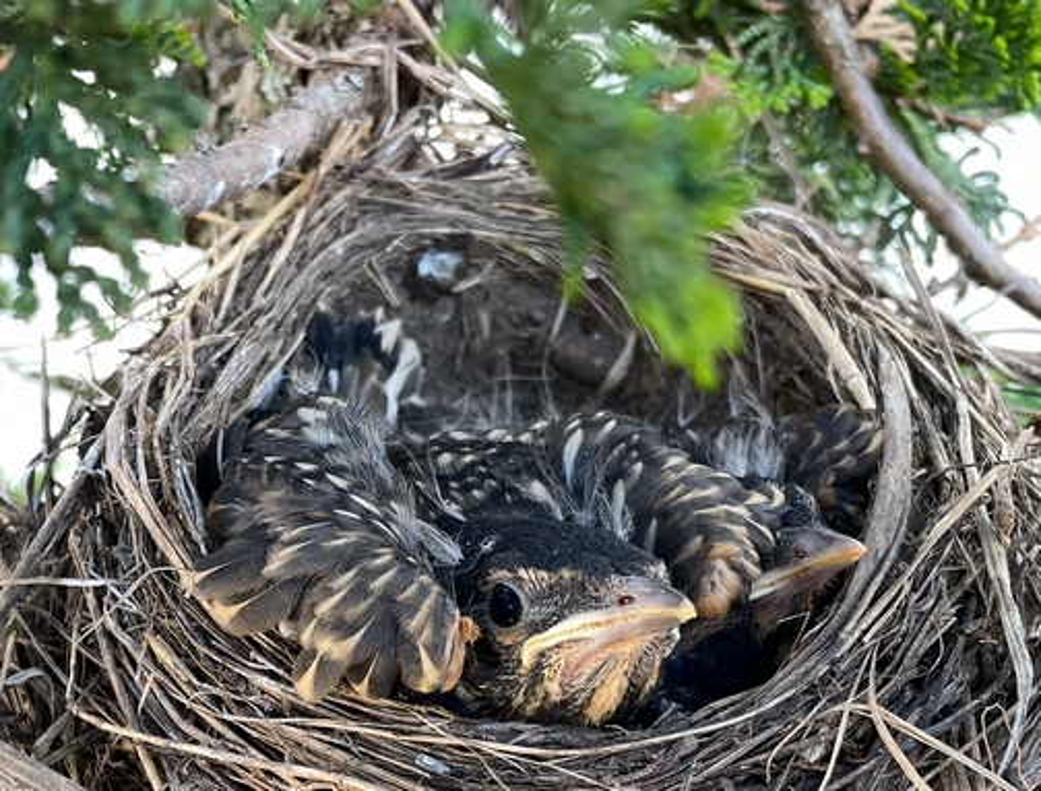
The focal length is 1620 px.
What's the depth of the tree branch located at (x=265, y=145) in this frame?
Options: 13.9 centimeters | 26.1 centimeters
26.1 centimeters

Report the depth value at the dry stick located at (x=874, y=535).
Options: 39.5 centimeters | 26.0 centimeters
26.0 centimeters

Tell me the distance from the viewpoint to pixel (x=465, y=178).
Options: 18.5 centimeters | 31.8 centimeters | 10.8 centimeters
31.8 centimeters

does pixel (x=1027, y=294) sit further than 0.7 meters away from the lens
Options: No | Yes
No

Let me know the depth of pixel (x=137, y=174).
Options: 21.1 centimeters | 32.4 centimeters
21.1 centimeters

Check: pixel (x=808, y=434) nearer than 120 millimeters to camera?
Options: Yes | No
No

